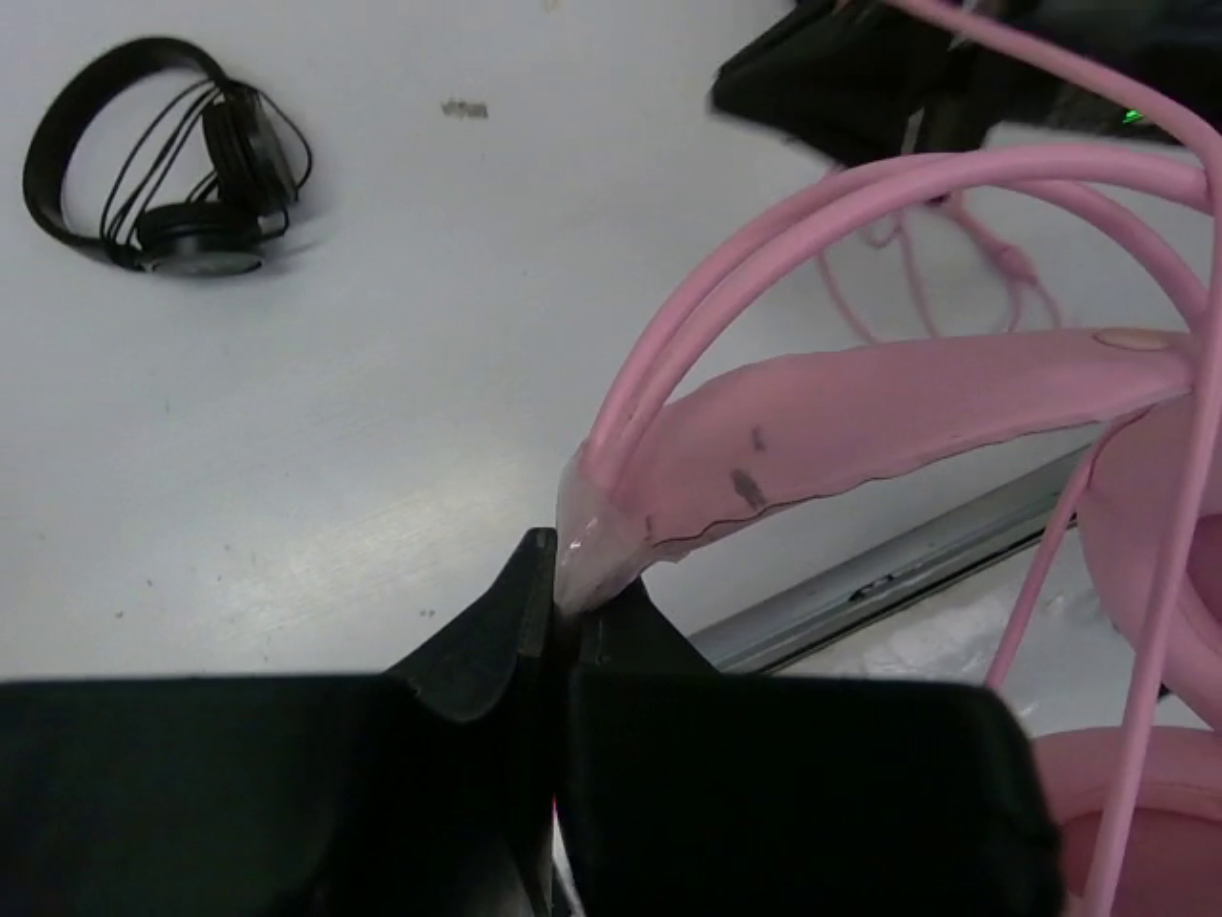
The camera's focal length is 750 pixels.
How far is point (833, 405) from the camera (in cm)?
12.3
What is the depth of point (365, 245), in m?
0.50
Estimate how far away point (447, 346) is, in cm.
49.3
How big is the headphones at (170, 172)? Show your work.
Actual span ≈ 16.1 cm
Edges: (58, 97), (268, 237)
Apparent span = √((268 - 58)² + (237 - 97)²) = 252 px
